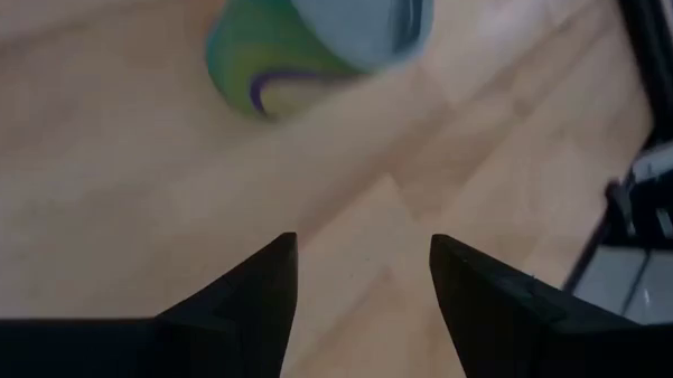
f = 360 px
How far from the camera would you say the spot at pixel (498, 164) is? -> About 290 mm.
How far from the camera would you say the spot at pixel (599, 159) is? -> About 389 mm.
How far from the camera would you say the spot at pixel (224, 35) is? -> About 148 mm.
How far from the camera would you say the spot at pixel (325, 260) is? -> About 199 mm.
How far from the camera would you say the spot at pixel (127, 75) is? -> About 153 mm.
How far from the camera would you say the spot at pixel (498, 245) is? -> About 284 mm.
